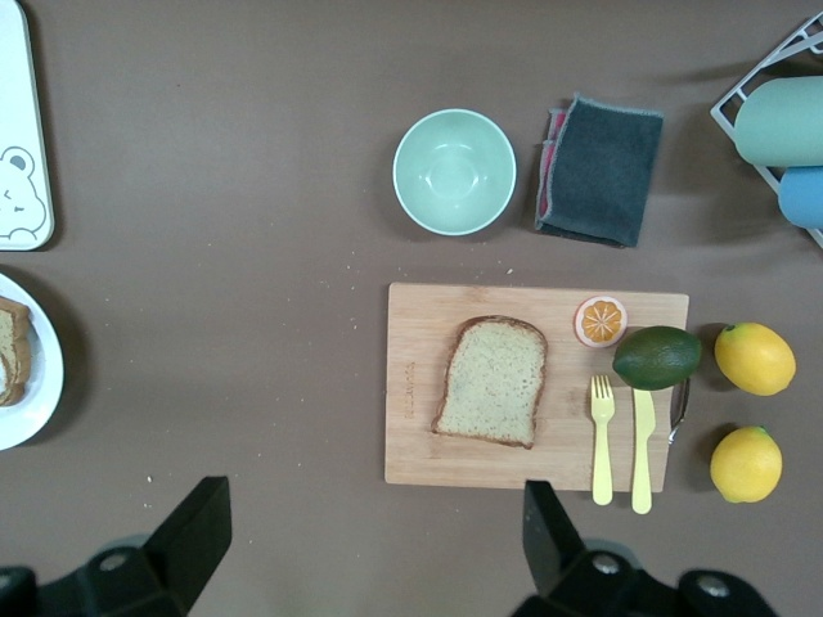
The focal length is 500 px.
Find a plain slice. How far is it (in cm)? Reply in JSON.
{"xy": [495, 373], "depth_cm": 54.4}
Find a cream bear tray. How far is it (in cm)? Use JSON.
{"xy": [27, 217], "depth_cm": 55.2}
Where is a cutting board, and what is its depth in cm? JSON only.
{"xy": [427, 314], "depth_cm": 55.2}
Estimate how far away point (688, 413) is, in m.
0.579
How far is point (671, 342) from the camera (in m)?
0.492
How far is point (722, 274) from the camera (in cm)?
55.0
